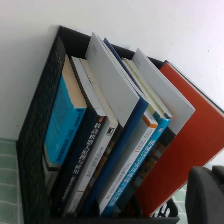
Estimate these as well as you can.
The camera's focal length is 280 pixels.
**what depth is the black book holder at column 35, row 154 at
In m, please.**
0.520 m.

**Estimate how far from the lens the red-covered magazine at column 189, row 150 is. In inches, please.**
19.2 in.

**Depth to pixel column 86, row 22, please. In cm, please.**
54.5 cm.

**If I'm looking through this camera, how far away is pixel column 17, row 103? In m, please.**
0.606 m.

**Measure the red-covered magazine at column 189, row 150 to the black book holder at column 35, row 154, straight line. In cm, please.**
27.5 cm.

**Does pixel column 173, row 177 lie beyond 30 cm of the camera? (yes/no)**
Yes.

